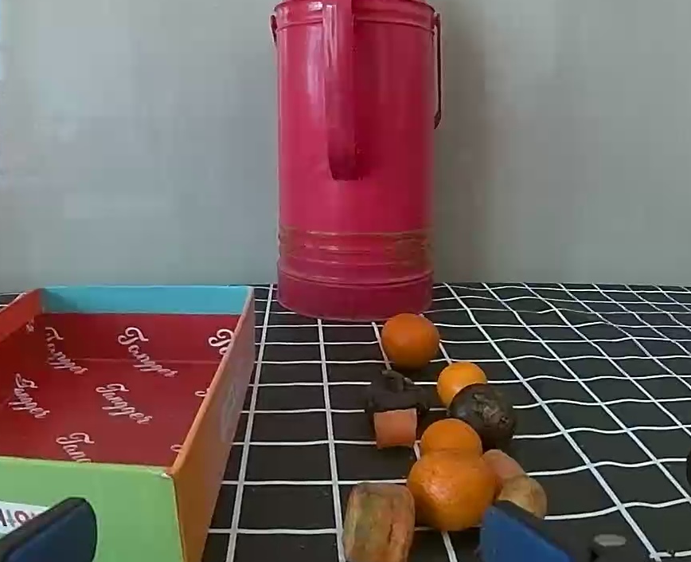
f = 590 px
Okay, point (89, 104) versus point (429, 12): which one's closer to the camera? Point (429, 12)
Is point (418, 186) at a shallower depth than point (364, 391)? No
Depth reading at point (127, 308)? 16.1 inches
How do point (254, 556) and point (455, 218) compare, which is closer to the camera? Point (254, 556)
